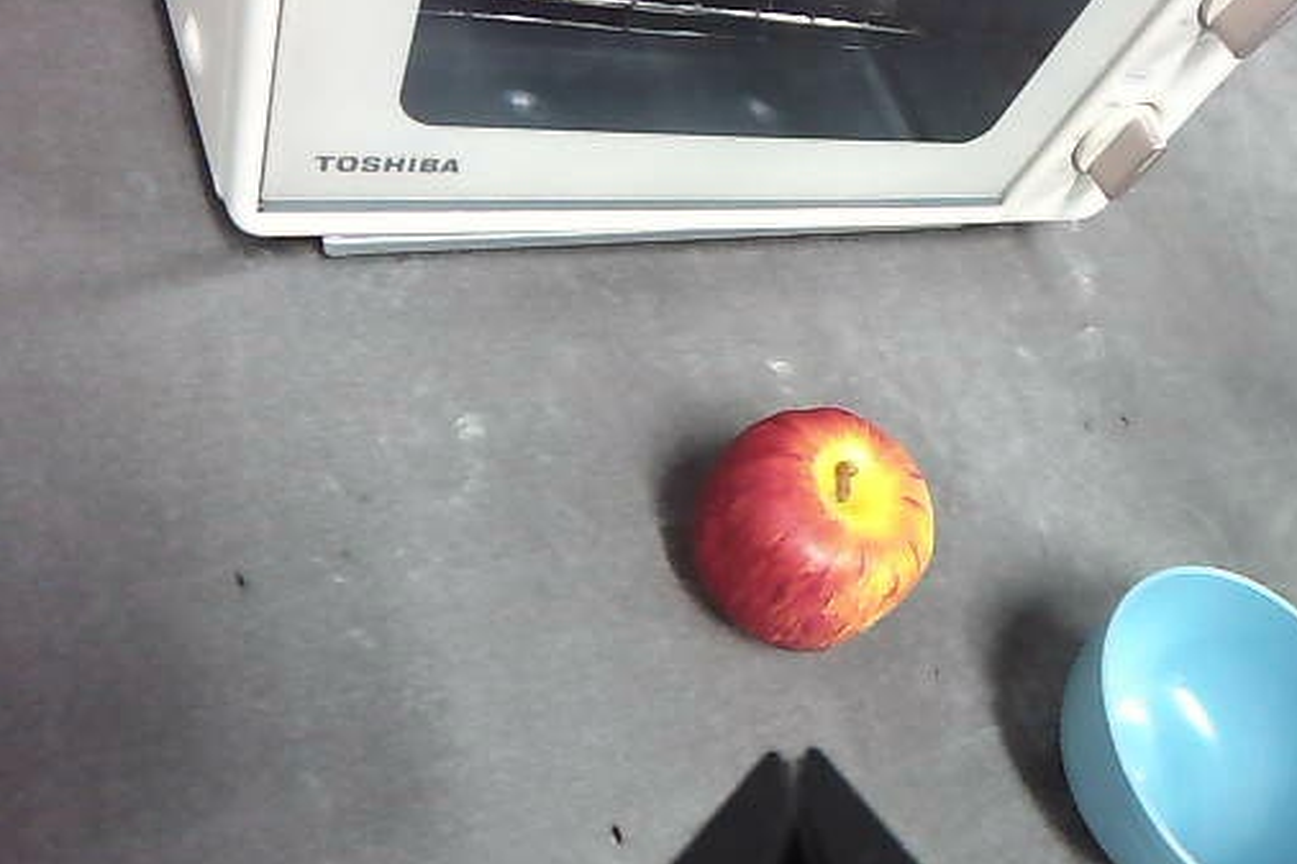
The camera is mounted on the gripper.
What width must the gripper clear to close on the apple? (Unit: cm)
7.7 centimetres
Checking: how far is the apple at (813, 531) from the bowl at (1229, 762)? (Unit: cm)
19.6 centimetres
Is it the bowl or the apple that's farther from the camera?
the bowl
